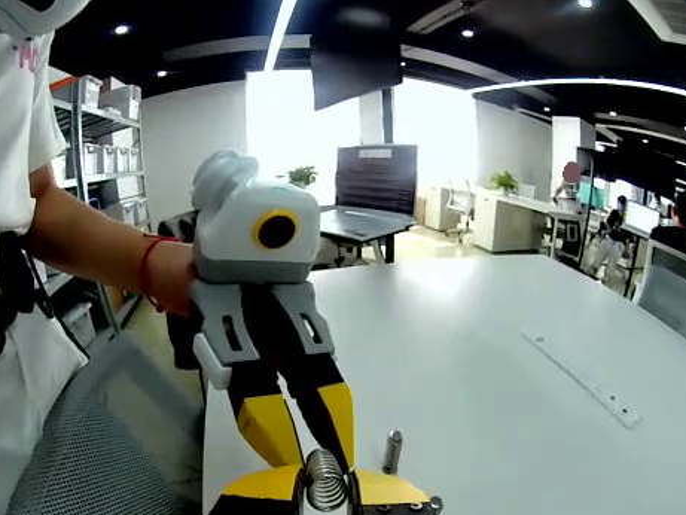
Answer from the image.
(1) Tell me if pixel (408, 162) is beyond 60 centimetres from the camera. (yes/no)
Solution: Yes.
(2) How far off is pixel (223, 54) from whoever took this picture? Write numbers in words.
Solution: Three hundred thirty-three centimetres.
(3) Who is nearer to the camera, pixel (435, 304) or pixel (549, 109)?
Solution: Pixel (435, 304).
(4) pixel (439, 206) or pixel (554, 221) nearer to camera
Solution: Pixel (554, 221).
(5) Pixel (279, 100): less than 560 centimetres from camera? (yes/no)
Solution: Yes.
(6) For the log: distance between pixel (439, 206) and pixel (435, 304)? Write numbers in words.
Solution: Three hundred ninety-eight centimetres.
